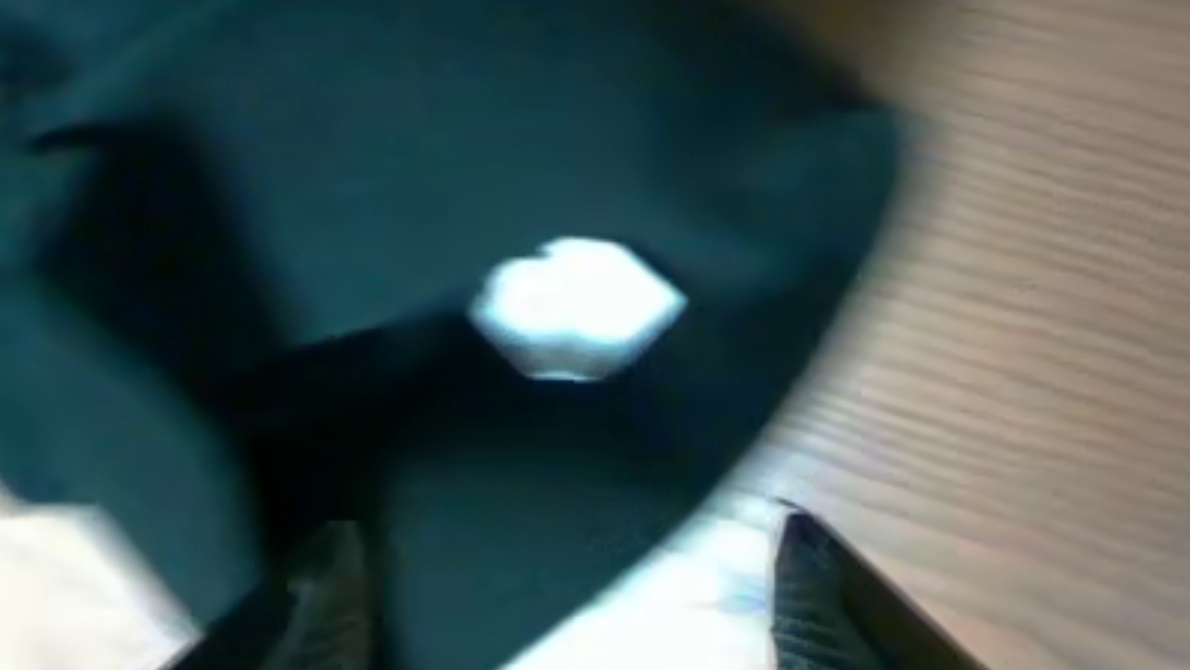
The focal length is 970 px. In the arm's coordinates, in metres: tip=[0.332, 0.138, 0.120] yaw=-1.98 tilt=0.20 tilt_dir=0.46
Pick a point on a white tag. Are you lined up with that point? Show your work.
White tag: pixel (575, 303)
Where the gripper would land: (658, 224)
Offset right in the picture ≈ -0.017 m
Offset up in the picture ≈ -0.017 m
Picture right, in the arm's axes = (cos(yaw), sin(yaw)) = (cos(-1.98), sin(-1.98)) = (-0.398, -0.917)
Picture up, in the arm's axes = (-sin(yaw), cos(yaw)) = (0.917, -0.398)
Move = offset right · picture right + offset up · picture up = -0.017 · (-0.398, -0.917) + (-0.017) · (0.917, -0.398) = (-0.009, 0.022) m
Target = tip + move = (0.332, 0.138) + (-0.009, 0.022) = (0.323, 0.160) m
Length of the move = √((-0.009)² + 0.022²) = 0.024 m
Lined up (within 0.02 m)? 0.024 ≥ 0.02, so no
